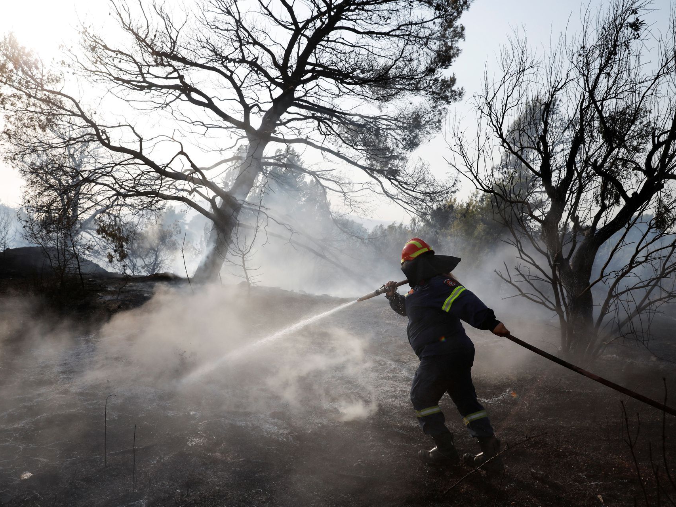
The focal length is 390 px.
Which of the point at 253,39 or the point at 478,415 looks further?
the point at 253,39

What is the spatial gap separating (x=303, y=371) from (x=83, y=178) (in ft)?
22.1

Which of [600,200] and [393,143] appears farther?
[393,143]

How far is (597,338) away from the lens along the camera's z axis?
546 cm

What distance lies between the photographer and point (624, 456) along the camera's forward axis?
332 cm

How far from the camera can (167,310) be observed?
25.6 feet

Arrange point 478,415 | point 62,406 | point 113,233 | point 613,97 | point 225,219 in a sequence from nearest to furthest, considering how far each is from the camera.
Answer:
point 478,415
point 62,406
point 613,97
point 113,233
point 225,219

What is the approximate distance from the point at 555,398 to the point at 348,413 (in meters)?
2.45

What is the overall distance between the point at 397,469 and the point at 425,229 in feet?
32.9

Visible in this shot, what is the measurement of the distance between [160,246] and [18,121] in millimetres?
19747

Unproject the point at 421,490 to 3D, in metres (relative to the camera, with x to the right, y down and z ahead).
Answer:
(0.64, 1.81, 2.99)

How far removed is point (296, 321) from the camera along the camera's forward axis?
7.96 m

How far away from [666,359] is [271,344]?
600 cm

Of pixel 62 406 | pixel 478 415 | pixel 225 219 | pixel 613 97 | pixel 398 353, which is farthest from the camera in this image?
pixel 225 219

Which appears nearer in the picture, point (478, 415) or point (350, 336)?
point (478, 415)

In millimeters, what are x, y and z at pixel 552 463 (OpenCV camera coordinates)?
(1812, 1775, 3322)

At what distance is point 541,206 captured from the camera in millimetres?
5508

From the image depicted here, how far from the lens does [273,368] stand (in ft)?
18.3

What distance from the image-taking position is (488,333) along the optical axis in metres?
7.66

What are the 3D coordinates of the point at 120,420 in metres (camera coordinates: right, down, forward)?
(-2.15, 1.66, 3.84)

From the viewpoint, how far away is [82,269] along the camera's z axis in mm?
14622

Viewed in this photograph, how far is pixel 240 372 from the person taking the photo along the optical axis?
534 cm

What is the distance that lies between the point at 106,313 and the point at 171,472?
17.1ft
